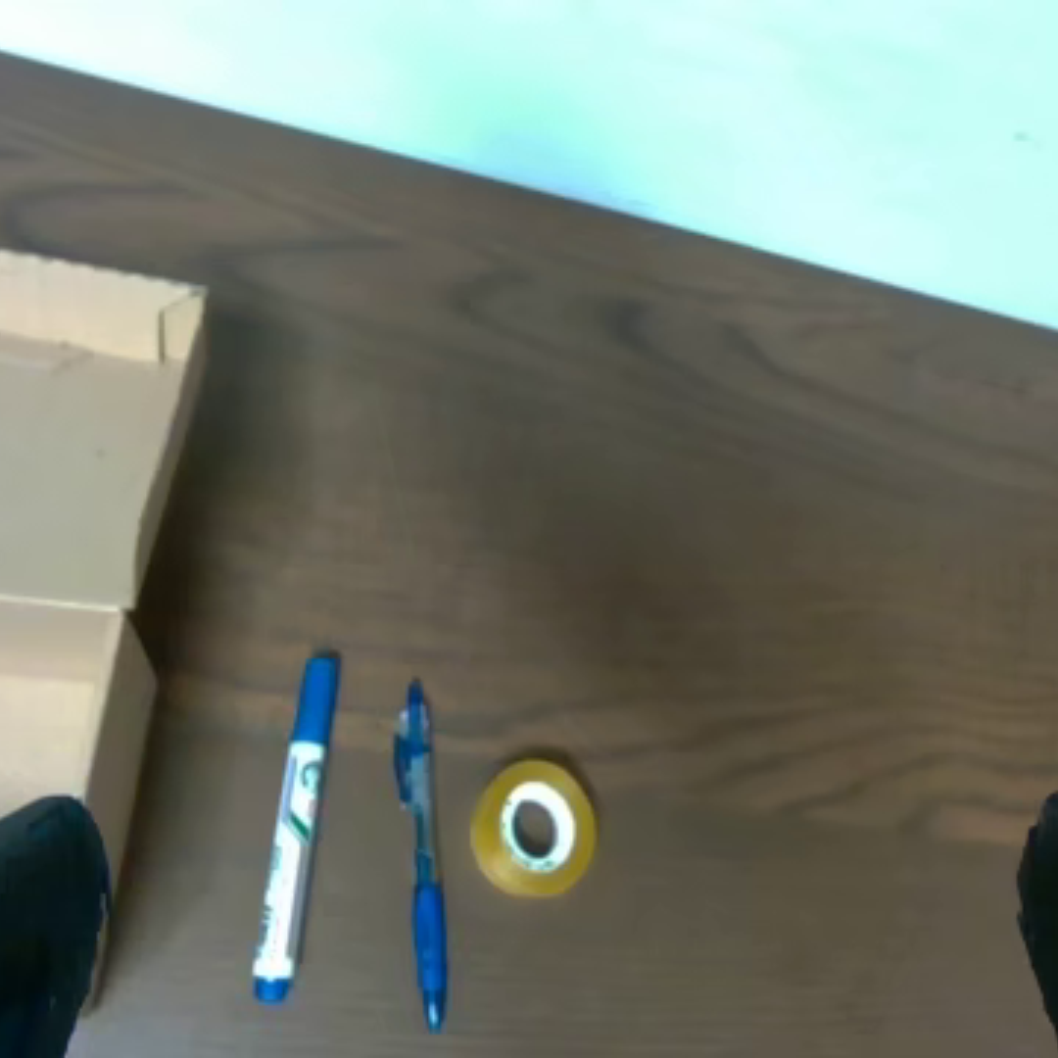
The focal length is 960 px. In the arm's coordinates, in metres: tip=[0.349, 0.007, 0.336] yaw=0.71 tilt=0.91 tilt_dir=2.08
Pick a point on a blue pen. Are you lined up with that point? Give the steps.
Blue pen: pixel (292, 841)
Where the gripper would land if lowered straight down: (356, 963)
Error right in the image ≈ -0.031 m
Error up in the image ≈ 0.045 m
Image right, in the arm's axes = (cos(yaw), sin(yaw)) = (cos(0.71), sin(0.71)) = (0.758, 0.652)
Image up, in the arm's axes = (-sin(yaw), cos(yaw)) = (-0.652, 0.758)
Move = error right · image right + error up · image up = -0.031 · (0.758, 0.652) + 0.045 · (-0.652, 0.758) = (-0.053, 0.014) m
Goal = tip + move = (0.349, 0.007) + (-0.053, 0.014) = (0.296, 0.021) m
Distance to move = √((-0.053)² + 0.014²) = 0.055 m
Lined up (within 0.02 m)? 0.055 ≥ 0.02, so no
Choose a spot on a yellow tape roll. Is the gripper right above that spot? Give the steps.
Yellow tape roll: pixel (536, 871)
Where the gripper would land if lowered straight down: (356, 963)
Error right in the image ≈ 0.073 m
Error up in the image ≈ 0.037 m
Image right, in the arm's axes = (cos(yaw), sin(yaw)) = (cos(0.71), sin(0.71)) = (0.758, 0.652)
Image up, in the arm's axes = (-sin(yaw), cos(yaw)) = (-0.652, 0.758)
Move = error right · image right + error up · image up = 0.073 · (0.758, 0.652) + 0.037 · (-0.652, 0.758) = (0.031, 0.076) m
Goal = tip + move = (0.349, 0.007) + (0.031, 0.076) = (0.380, 0.083) m
Distance to move = √(0.031² + 0.076²) = 0.082 m
Lined up (within 0.02 m)? 0.082 ≥ 0.02, so no
